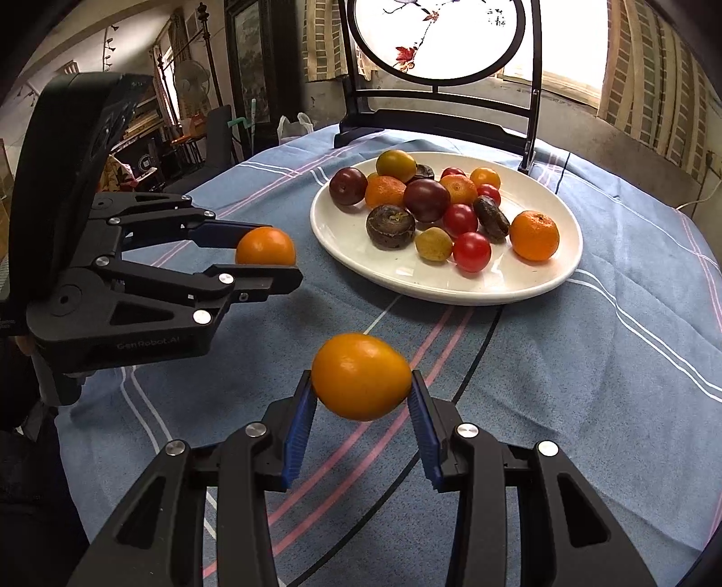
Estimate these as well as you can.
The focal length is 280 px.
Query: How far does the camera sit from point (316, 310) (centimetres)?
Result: Point (316, 310) sits about 20.0 centimetres away.
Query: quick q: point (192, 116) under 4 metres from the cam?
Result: yep
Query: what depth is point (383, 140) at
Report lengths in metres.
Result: 0.452 metres, roughly.
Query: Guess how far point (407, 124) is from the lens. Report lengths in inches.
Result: The camera is 16.7 inches from point (407, 124).
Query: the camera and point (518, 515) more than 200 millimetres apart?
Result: nope
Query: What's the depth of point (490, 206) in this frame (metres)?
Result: Depth: 0.210 metres.
